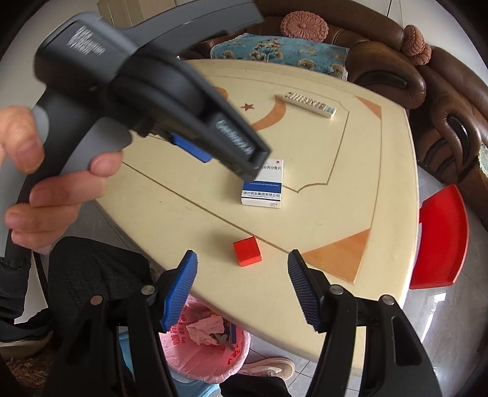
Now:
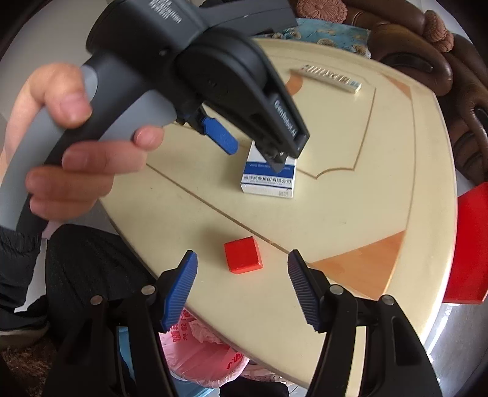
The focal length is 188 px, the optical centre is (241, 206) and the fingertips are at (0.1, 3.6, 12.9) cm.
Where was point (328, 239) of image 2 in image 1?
[310, 237]
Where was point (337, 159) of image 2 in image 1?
[314, 176]
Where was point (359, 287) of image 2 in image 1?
[335, 271]
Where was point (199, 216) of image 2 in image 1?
[207, 223]
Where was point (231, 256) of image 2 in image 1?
[239, 252]
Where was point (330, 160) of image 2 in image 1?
[308, 177]
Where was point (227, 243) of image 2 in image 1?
[235, 242]
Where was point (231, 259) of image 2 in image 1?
[239, 254]
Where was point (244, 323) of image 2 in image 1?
[250, 305]
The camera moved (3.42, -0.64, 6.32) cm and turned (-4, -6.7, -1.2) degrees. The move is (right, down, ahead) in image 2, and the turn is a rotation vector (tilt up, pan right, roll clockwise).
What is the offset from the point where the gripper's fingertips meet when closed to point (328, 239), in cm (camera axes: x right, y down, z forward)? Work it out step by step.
Same point in image 1: (310, 237)
Lens distortion: too large to triangulate
Depth by eye ~ 19.1 cm
Right of the camera ~ 9.7 cm
Down from the camera ~ 3.7 cm
Offset = (right, down, depth) - fingertips = (9.7, 3.7, 19.1) - (0.1, 3.6, 12.9) = (9.6, 0.1, 6.2) cm
Between the fingers? no
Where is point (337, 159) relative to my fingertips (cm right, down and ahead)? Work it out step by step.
Same point in image 1: (314, 176)
Lens distortion: too large to triangulate
Depth by eye ~ 23.0 cm
Right of the camera ~ 13.3 cm
Down from the camera ~ -6.5 cm
Offset = (right, down, depth) - fingertips = (13.3, -6.5, 23.0) - (0.1, 3.6, 12.9) = (13.2, -10.1, 10.1) cm
Between the fingers? no
